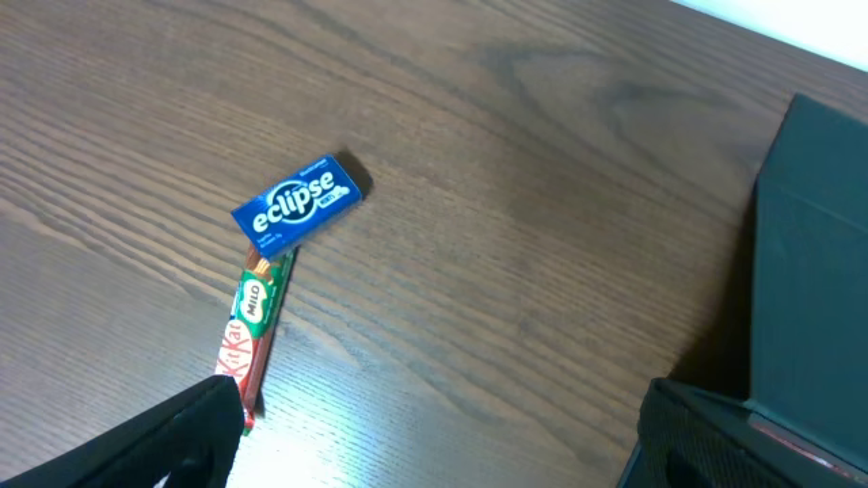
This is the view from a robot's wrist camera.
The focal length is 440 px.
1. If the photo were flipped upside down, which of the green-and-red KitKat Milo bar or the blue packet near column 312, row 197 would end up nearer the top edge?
The green-and-red KitKat Milo bar.
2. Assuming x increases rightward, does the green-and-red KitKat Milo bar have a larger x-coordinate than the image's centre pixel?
No.
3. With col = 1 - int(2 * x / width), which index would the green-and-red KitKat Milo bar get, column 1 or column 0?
Column 1.
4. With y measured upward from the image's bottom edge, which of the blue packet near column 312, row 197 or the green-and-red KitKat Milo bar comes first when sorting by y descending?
The blue packet.
